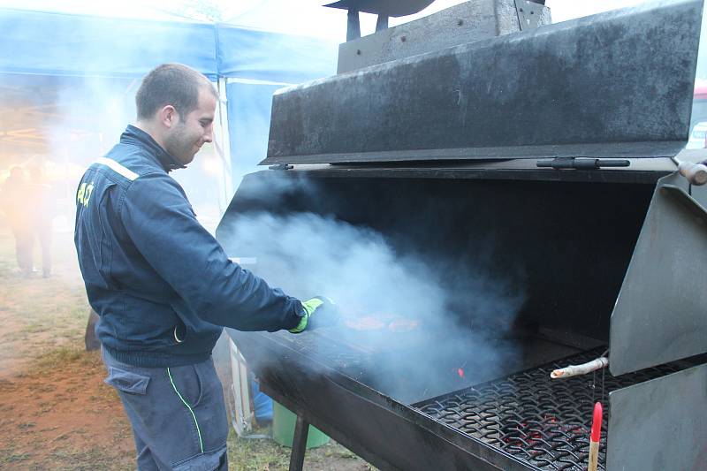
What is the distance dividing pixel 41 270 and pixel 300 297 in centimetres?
1064

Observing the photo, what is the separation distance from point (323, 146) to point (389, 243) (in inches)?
32.5

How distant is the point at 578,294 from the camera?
2.43 metres

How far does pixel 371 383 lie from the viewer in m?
2.22

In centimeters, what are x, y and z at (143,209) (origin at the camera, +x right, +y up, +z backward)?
(-69, 8, -173)

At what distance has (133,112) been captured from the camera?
6836 millimetres

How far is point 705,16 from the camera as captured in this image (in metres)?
4.67

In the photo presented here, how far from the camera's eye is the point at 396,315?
284cm

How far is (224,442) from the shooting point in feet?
6.98

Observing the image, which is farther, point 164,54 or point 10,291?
point 10,291

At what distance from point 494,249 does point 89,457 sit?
3.36 meters

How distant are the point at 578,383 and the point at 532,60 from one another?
1.28 metres

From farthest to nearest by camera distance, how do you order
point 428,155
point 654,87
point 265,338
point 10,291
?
point 10,291
point 265,338
point 428,155
point 654,87

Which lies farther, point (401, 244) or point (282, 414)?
point (282, 414)

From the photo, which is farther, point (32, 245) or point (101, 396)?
point (32, 245)

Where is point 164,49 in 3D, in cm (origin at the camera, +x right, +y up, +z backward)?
(-134, 132, -373)

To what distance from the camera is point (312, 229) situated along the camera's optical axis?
2.94m

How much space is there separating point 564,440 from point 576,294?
3.08 feet

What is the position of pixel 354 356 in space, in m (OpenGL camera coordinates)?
(0.01, -0.53, -2.31)

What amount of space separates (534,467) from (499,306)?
1.41 metres

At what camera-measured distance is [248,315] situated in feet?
5.99

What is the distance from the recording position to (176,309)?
6.27 ft

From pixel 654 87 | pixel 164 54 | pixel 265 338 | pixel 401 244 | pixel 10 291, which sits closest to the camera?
pixel 654 87
